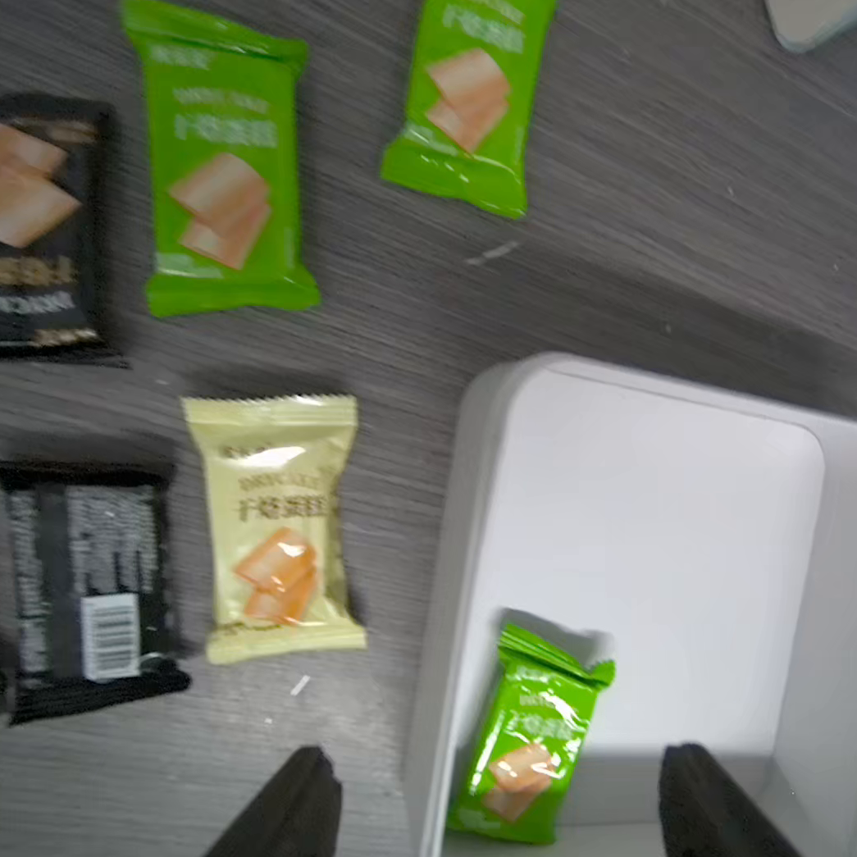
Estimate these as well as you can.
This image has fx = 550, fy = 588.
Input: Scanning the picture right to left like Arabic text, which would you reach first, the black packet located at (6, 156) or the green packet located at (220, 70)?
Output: the green packet
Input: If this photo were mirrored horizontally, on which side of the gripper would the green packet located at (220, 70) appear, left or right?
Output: right
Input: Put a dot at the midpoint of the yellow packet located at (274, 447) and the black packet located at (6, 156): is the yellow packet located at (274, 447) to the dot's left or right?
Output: right
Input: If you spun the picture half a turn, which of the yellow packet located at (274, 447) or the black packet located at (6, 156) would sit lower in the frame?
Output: the black packet
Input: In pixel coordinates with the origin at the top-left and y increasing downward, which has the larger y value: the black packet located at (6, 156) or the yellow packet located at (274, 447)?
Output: the yellow packet
